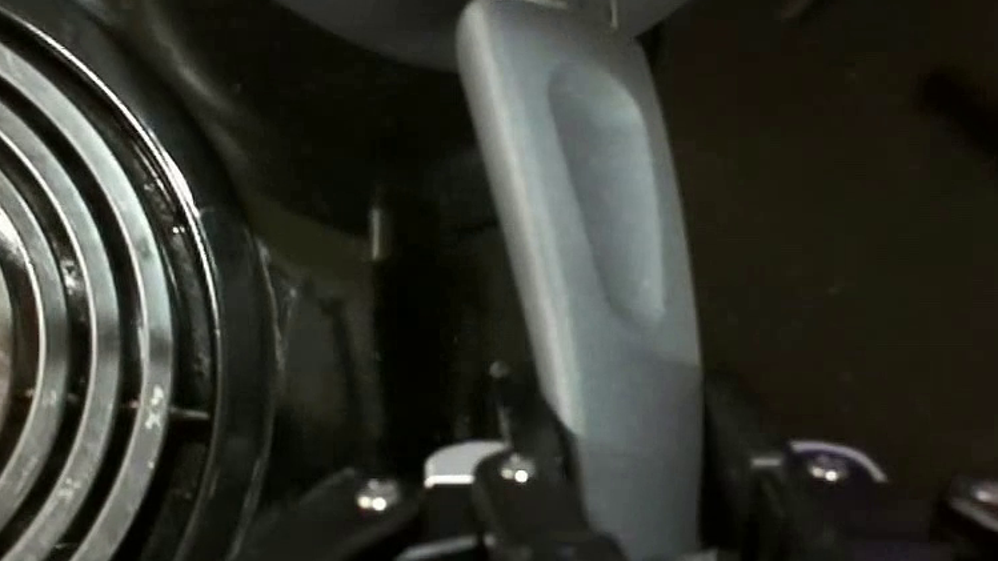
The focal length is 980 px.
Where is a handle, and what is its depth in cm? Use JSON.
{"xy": [566, 115], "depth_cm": 15.9}
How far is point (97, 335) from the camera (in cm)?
23.4
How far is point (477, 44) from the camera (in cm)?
15.6
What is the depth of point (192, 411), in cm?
24.2
